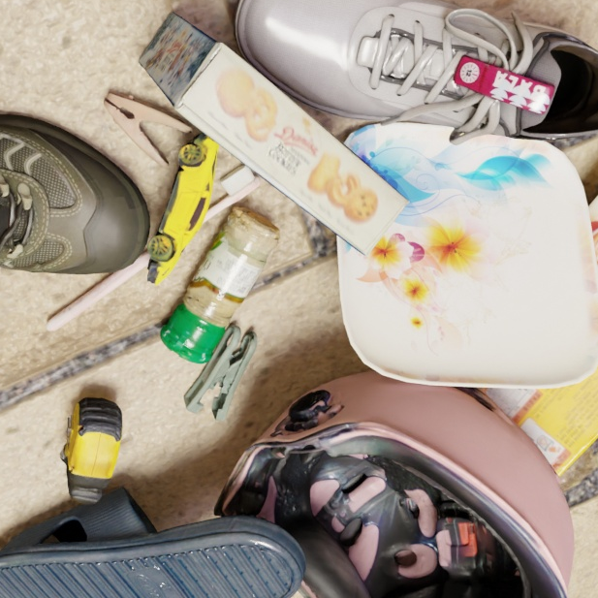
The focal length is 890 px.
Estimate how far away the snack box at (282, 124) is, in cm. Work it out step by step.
Opposite edges: (152, 38), (389, 228)
Real size ≈ 18.1 cm
Size in the image = √((389 − 152)² + (228 − 38)²) = 304 px
Depth = focal length × real size ÷ size in the image = 890 × 18.1 ÷ 304 = 53.0 cm
